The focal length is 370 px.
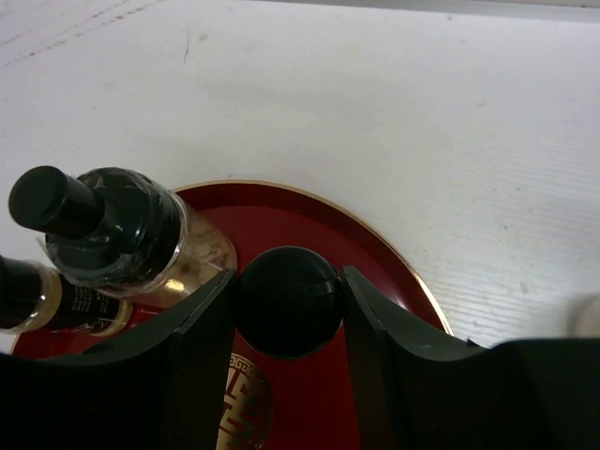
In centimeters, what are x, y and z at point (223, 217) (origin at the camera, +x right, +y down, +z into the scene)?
(-5.8, -0.8, 27.4)

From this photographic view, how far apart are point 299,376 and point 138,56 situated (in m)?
0.319

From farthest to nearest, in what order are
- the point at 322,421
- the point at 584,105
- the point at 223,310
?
the point at 584,105 → the point at 322,421 → the point at 223,310

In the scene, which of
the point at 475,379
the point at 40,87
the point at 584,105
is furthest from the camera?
the point at 40,87

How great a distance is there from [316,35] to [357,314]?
28.4 cm

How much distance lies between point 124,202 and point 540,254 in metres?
0.244

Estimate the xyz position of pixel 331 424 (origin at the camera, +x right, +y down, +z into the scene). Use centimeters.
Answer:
(1.8, 12.0, 22.4)

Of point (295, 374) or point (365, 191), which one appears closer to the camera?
point (295, 374)

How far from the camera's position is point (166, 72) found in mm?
333

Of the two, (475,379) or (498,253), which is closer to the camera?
(475,379)

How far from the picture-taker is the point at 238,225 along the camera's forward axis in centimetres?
27.3

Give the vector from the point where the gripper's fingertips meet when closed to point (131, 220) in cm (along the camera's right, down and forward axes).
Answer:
(-7.0, -2.3, 1.2)

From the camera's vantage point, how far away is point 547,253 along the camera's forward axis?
0.233 metres

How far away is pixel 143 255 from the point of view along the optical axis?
0.538 ft

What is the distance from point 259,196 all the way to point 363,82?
0.127 meters

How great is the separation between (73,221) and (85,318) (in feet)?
0.369

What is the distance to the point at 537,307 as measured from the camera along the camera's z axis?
22.5 centimetres

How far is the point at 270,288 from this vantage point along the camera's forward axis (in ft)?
0.430

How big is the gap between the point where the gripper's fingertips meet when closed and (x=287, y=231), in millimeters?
118

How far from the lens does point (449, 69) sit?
283mm

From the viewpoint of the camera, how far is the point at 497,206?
0.247 meters

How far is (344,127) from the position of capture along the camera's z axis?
0.933 ft

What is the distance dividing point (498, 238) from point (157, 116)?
286mm

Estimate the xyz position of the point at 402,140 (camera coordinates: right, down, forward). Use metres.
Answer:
(0.075, -0.065, 0.273)

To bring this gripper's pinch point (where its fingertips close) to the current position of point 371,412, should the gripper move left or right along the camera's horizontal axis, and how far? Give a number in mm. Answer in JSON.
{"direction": "right", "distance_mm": 22}

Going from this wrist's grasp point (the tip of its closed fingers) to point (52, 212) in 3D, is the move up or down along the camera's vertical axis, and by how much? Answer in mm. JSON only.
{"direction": "up", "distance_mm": 25}

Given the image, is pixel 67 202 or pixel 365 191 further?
pixel 365 191
